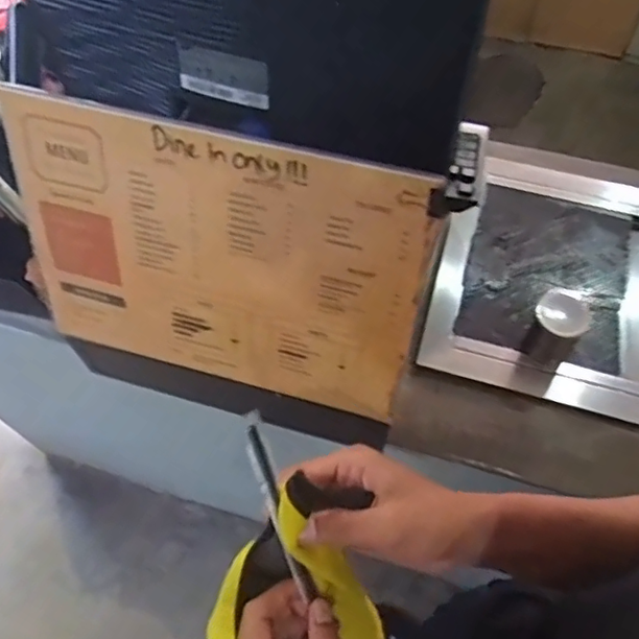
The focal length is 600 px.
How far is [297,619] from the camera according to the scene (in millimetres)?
434

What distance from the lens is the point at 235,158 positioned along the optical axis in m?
0.53

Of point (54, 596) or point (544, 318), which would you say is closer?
point (544, 318)

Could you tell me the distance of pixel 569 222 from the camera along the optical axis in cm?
94.5

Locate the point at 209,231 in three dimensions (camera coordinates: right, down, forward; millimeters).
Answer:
(-107, -86, 583)

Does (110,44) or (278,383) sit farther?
(278,383)

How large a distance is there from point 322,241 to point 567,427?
0.45m

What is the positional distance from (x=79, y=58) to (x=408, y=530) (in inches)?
21.68

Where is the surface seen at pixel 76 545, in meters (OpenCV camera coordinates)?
(-0.625, 0.582, 1.592)

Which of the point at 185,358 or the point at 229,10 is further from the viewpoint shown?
the point at 185,358

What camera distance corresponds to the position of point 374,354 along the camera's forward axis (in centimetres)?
61.7

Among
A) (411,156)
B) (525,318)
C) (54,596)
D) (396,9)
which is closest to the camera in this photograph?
(396,9)

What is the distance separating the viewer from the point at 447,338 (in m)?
0.83

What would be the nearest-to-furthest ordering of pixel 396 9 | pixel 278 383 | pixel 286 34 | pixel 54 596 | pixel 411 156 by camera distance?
pixel 396 9, pixel 286 34, pixel 411 156, pixel 278 383, pixel 54 596

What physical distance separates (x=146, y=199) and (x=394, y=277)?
25.1 cm

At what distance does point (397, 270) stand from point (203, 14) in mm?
280

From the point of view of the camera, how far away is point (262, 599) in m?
0.40

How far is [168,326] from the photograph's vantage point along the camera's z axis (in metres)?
0.68

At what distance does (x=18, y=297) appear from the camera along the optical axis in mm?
823

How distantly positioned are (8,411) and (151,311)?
91.8 centimetres

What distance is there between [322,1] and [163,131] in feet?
0.58

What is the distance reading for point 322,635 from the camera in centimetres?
39.3

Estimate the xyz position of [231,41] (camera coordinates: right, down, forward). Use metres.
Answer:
(-0.077, -0.244, 0.518)
